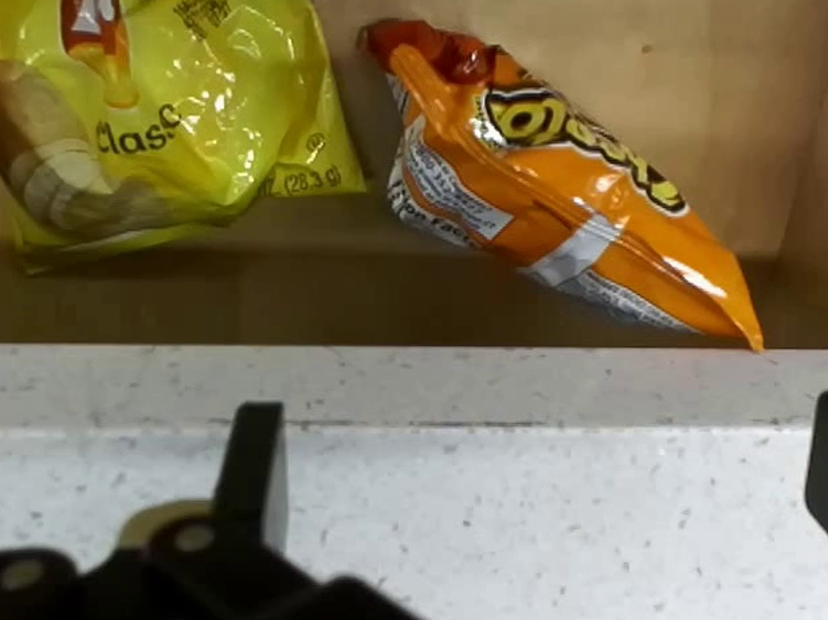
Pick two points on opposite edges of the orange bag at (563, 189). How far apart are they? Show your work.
Real size ≈ 4.2 cm
Endpoints: (526, 272), (593, 122)
Size in pixels = √((593 − 526)² + (272 − 122)²) = 164 px
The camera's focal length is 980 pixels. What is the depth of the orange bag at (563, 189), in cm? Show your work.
Depth = focal length × real size / size in pixels = 980 × 4.2 / 164 = 25.1 cm
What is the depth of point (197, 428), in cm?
20.3
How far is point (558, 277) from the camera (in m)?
0.26
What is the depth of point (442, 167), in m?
0.25
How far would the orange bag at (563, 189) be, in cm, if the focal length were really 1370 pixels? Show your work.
Depth = focal length × real size / size in pixels = 1370 × 4.2 / 164 = 35.1 cm
